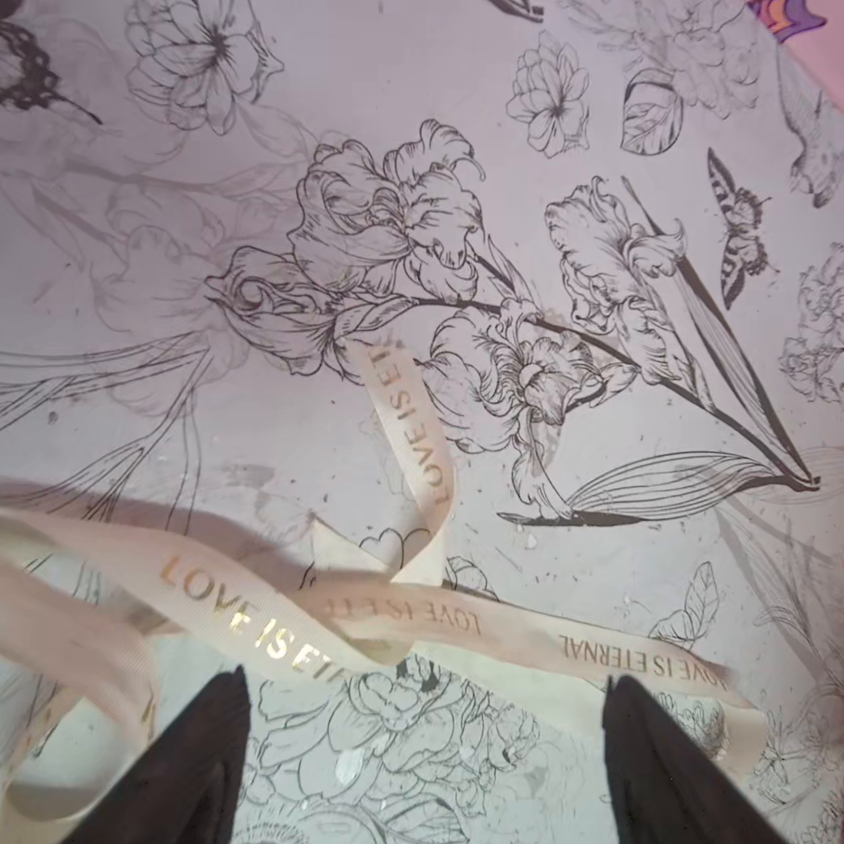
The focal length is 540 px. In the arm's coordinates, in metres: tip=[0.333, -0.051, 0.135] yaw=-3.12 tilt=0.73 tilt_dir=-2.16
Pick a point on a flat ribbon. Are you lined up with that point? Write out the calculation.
Flat ribbon: pixel (270, 630)
Where the gripper would land if it went straight down: (279, 591)
Offset right in the picture ≈ -0.003 m
Offset up in the picture ≈ -0.012 m
Picture right, in the arm's axes = (cos(yaw), sin(yaw)) = (cos(-3.12), sin(-3.12)) = (-1.000, -0.022)
Picture up, in the arm's axes = (-sin(yaw), cos(yaw)) = (0.022, -1.000)
Move = offset right × picture right + offset up × picture up = -0.003 × (-1.000, -0.022) + (-0.012) × (0.022, -1.000) = (0.003, 0.012) m
Target = tip + move = (0.333, -0.051) + (0.003, 0.012) = (0.336, -0.039) m
Length of the move = √(0.003² + 0.012²) = 0.012 m
Lined up (within 0.02 m)? 0.012 < 0.02, so yes
